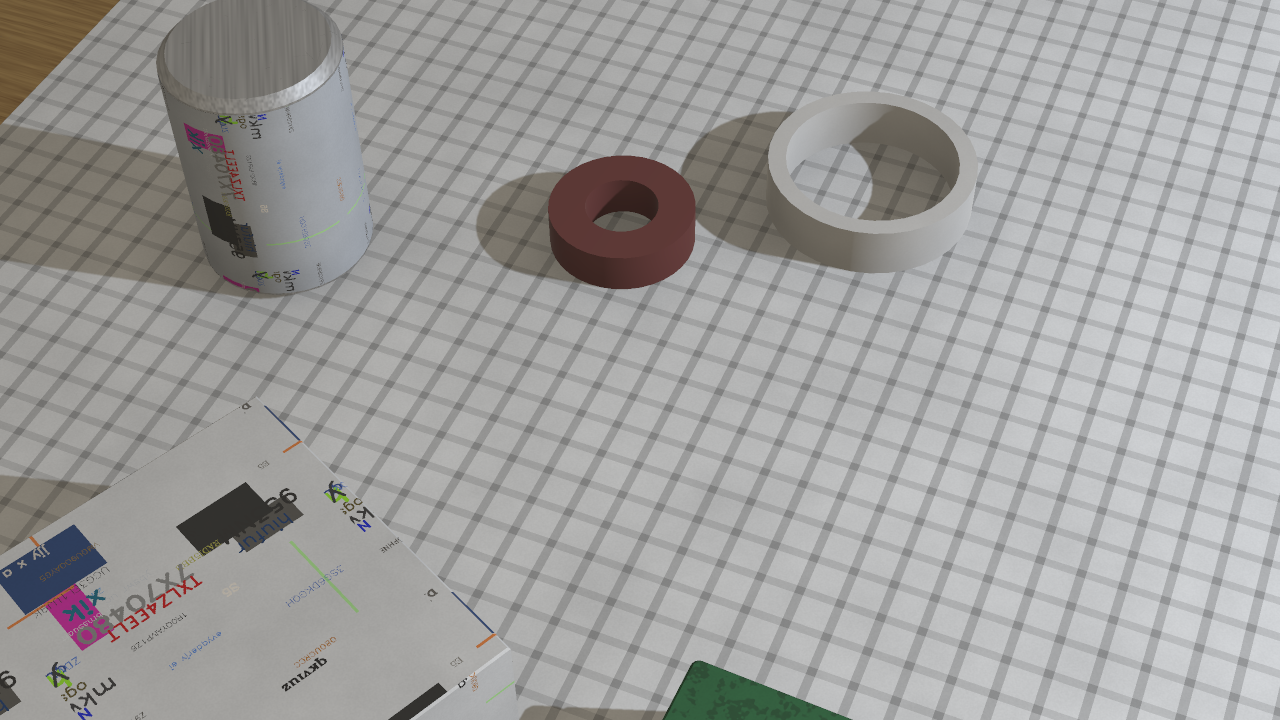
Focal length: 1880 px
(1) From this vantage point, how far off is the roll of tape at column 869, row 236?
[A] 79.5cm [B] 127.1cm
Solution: A
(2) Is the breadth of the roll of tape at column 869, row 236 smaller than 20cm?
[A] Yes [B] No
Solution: A
